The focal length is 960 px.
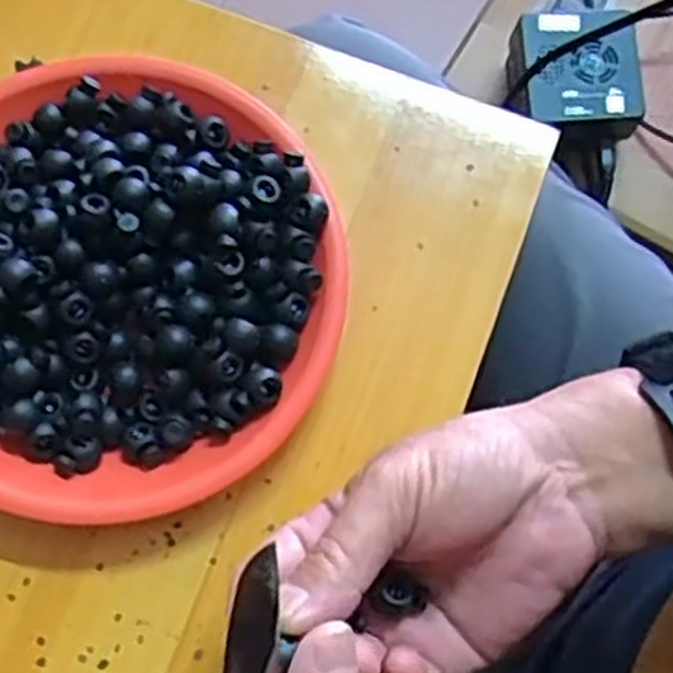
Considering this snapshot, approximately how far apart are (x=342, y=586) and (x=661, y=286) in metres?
0.264

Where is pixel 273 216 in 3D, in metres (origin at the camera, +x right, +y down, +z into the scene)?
(-0.026, -0.050, 0.394)

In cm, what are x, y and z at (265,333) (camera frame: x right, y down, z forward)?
(-2.9, -0.1, 38.8)

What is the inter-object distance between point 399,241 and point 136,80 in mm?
136

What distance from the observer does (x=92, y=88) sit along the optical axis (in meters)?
0.405

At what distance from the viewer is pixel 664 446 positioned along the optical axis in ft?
1.111

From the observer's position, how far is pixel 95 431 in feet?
1.255

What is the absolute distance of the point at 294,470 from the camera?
40.2cm

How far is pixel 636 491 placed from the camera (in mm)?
336

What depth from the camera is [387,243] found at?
1.403 feet

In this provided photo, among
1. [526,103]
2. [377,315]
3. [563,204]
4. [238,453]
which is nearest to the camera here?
[238,453]

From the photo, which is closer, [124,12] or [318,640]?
[318,640]

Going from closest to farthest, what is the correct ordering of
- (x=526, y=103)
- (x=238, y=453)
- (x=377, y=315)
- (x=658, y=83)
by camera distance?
(x=238, y=453) < (x=377, y=315) < (x=526, y=103) < (x=658, y=83)

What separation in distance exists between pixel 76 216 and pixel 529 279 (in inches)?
8.16

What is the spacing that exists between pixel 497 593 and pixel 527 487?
0.130 feet

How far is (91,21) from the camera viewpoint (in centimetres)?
44.8

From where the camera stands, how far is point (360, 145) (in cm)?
44.1

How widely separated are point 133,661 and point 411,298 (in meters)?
0.189

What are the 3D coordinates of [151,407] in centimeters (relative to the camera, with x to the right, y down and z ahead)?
(-7.6, 2.9, 39.2)

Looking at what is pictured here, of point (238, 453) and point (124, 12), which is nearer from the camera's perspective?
point (238, 453)

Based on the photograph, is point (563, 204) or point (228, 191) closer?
point (228, 191)

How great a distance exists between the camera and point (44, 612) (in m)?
0.381

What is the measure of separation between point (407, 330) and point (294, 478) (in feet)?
0.266
